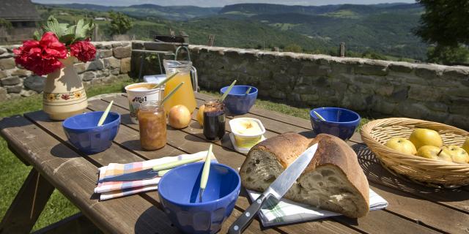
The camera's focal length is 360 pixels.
- Determine whether the floral pattern vase @ 64,92 is located at a distance greater than 150 centimetres from the camera. Yes or no?
- no
- What distance separates the folded napkin @ 302,210 from the camera? Round it.
- 66 centimetres or so.
- the depth at the sliced bread loaf @ 319,175? Round it.
- Maybe 67 centimetres.
- Estimate the distance between the camera and the point at 152,181. Round it.
- Approximately 75 centimetres.
- More than 100 centimetres between the camera and the point at 429,196? Yes or no?
- no
- So how far away from us is the point at 347,183 in this picture? Round it.
- It's about 65 centimetres away.
